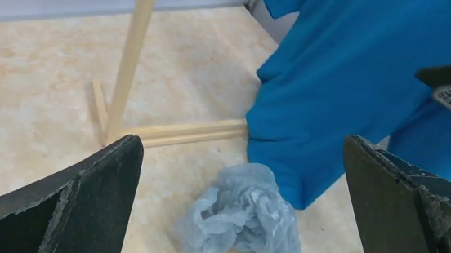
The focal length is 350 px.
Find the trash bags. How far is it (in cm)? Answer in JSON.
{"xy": [243, 217], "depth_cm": 47.9}
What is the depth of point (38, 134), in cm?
53.6
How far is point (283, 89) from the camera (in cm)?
64.1
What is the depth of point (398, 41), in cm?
48.9
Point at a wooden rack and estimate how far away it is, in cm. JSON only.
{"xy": [142, 9], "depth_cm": 37.7}
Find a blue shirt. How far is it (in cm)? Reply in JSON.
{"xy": [379, 42], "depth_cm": 50.8}
